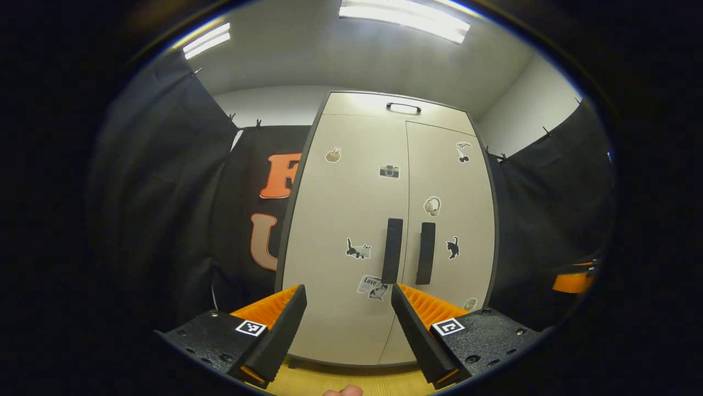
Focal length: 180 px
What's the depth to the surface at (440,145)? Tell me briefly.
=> It's roughly 430 mm from the lens.
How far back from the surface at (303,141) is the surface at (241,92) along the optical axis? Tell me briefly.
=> By about 503 mm.
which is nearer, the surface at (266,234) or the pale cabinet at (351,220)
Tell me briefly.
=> The pale cabinet at (351,220) sits closer.
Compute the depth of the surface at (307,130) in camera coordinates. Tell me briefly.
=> Estimated at 1043 mm.
